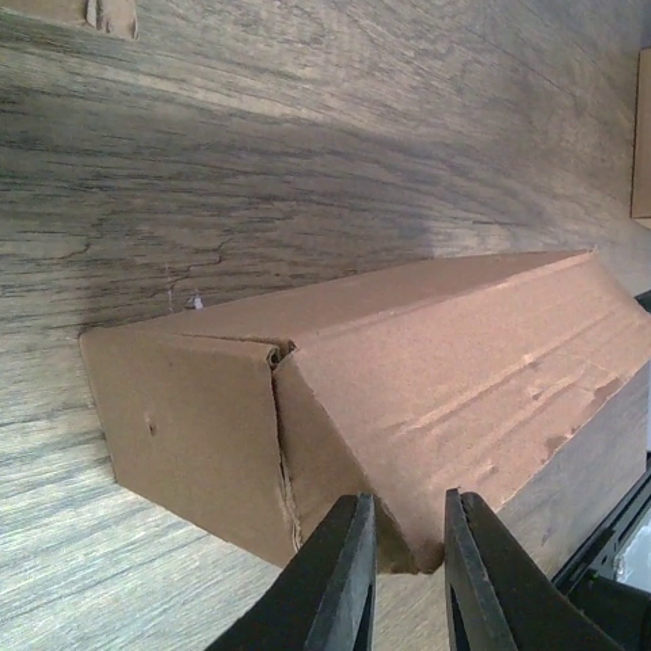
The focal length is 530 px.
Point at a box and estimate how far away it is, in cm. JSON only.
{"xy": [408, 383], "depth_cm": 12.0}
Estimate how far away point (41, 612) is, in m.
0.153
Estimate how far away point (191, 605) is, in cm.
19.1
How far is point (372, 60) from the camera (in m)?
0.249
